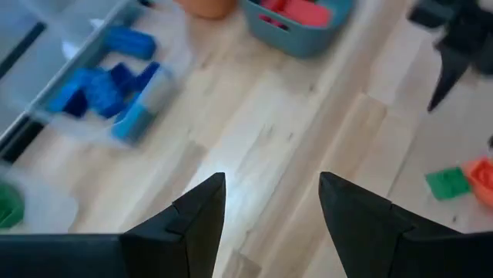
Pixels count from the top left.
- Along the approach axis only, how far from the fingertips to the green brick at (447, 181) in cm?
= 15.8
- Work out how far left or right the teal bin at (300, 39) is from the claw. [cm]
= right 5.3
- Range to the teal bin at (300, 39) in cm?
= 30.8
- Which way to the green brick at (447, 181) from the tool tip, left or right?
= right
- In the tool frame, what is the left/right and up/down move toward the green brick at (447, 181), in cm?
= right 22.0, down 8.6
